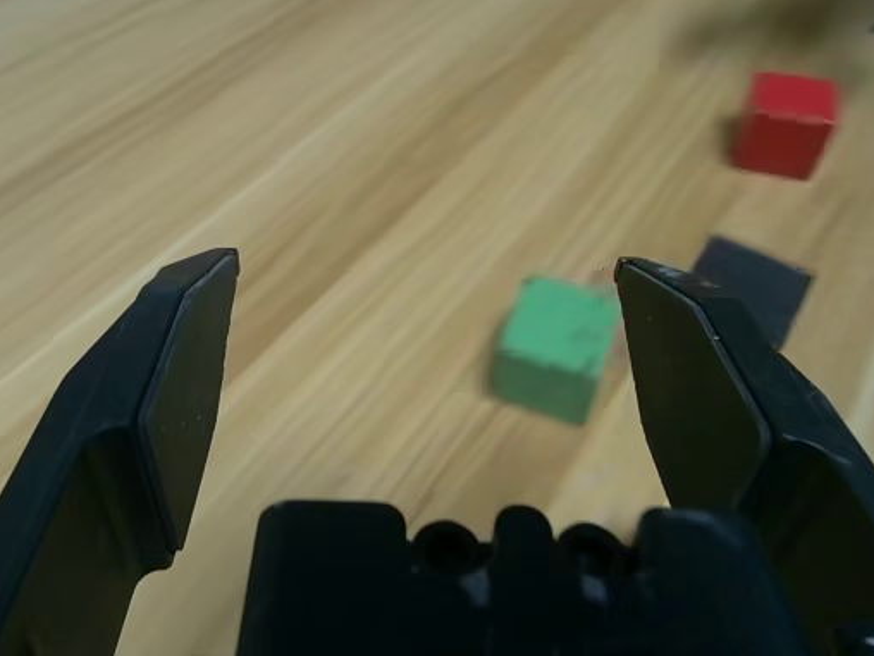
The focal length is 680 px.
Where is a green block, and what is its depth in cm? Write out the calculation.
Position in the image: (556, 346)
Endpoints: (531, 411), (573, 283)
Apparent span = sqrt((573 - 531)^2 + (411 - 283)^2) = 135 px
Real span ≈ 5.3 cm
Distance = focal length * real span / apparent span = 680 * 5.3 / 135 = 26.7 cm
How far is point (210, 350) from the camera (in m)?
0.103
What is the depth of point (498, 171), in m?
0.379
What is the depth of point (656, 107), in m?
0.406
